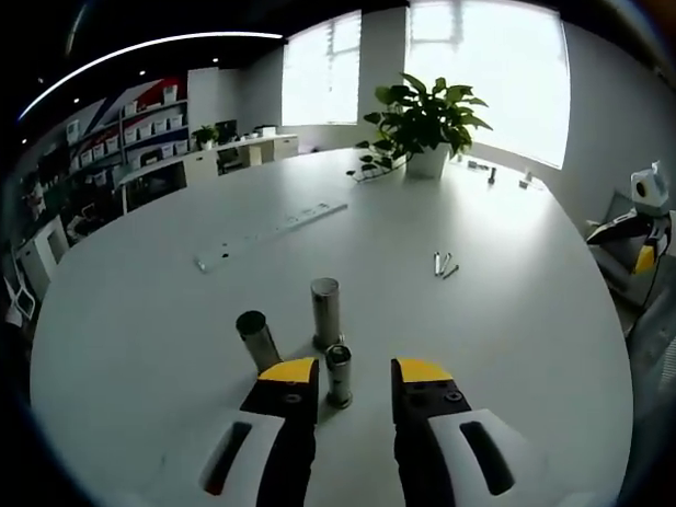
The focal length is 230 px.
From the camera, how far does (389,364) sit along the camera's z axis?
0.557 feet

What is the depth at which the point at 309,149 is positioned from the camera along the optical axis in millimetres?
3405

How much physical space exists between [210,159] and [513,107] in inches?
123.96

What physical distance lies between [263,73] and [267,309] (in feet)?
16.379

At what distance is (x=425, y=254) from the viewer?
308 millimetres

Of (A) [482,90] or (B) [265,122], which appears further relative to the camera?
(B) [265,122]

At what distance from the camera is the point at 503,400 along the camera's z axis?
124 millimetres

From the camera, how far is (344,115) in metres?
2.769

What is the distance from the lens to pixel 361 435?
4.73 inches

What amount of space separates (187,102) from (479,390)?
5335 millimetres

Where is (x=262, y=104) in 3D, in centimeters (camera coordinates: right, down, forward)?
(-153.0, -293.6, 372.4)

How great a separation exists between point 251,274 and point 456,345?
240 mm

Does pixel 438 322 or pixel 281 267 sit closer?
pixel 438 322

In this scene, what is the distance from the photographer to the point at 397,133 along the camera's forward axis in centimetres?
63.3

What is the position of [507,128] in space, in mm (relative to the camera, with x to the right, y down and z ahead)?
(1551, -1183, 1489)

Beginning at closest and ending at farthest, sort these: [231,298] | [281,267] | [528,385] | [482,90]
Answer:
[528,385] < [231,298] < [281,267] < [482,90]

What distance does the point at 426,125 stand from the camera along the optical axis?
0.591 meters
